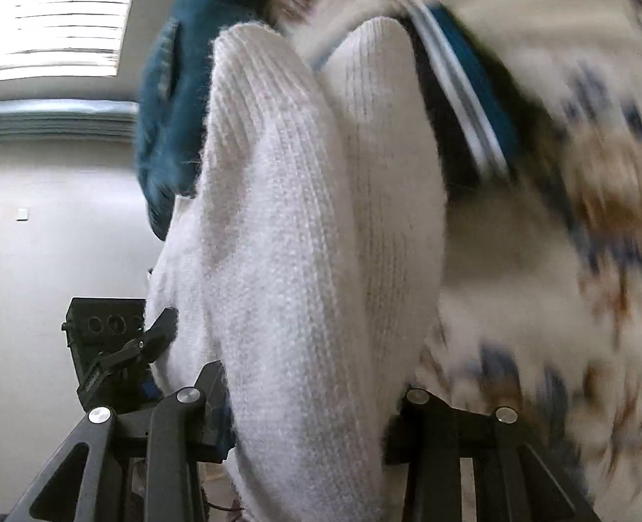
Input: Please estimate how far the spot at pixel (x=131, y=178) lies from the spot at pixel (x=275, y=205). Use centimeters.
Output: They're about 237.7 cm apart.
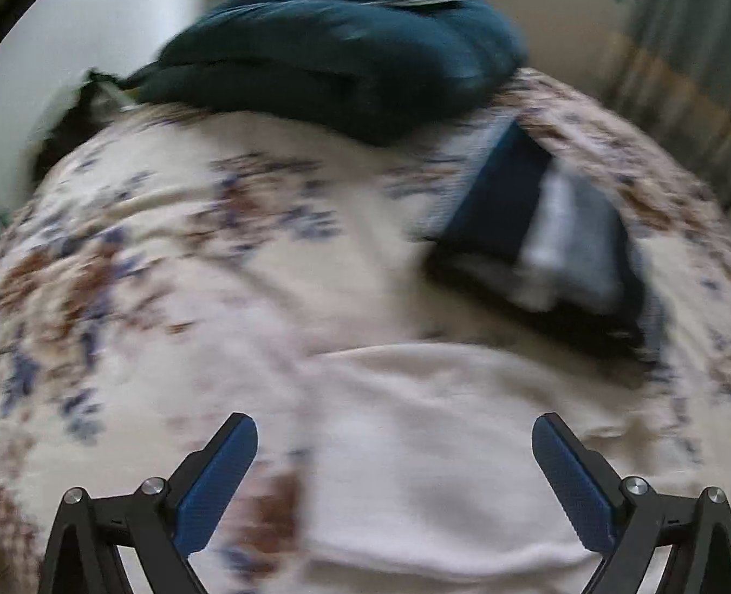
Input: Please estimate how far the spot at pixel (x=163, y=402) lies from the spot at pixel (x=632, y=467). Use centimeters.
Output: They're about 49.3 cm apart.
